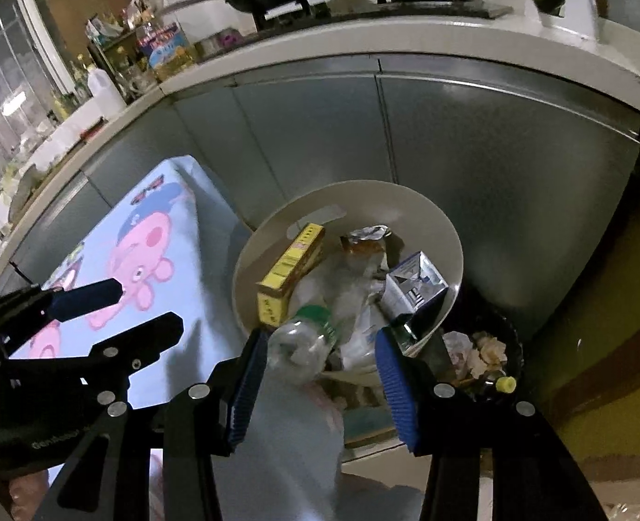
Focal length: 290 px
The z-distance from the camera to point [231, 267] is 33 centimeters.
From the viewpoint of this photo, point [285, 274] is 25 centimeters away.
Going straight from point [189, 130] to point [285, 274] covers 86 centimeters.
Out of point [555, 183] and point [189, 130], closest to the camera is point [555, 183].
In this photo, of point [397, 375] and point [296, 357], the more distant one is point [296, 357].
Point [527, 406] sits 6 centimeters from the camera.
